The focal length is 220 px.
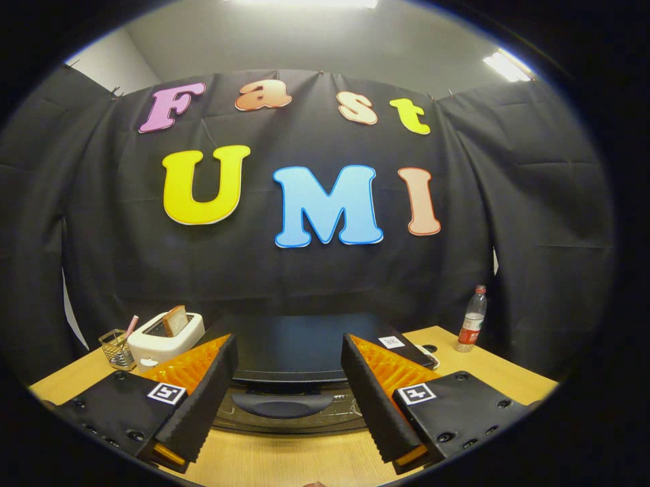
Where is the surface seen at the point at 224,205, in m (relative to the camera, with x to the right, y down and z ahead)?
(-0.316, -0.142, 0.647)

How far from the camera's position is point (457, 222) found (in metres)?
0.804

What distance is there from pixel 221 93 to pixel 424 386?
112.9 centimetres

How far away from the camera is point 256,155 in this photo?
68.4 centimetres

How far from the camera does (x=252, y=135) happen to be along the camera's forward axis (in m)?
0.689

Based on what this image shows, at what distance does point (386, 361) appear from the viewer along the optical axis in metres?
0.101

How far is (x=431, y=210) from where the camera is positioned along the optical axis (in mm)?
809

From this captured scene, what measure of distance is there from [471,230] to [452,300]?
33.9 cm

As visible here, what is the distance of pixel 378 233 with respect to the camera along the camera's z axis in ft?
2.449

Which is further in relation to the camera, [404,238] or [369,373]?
[404,238]

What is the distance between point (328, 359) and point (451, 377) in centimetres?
21.7

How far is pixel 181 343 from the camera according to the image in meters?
0.297

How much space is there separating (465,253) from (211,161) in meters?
1.048

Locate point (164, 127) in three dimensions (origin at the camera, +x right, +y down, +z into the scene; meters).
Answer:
(-0.625, -0.564, 0.602)

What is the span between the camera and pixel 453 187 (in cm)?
82.6

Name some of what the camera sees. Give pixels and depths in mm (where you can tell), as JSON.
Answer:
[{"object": "worktop", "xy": [275, 459]}, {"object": "oven", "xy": [296, 352], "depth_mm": 268}]
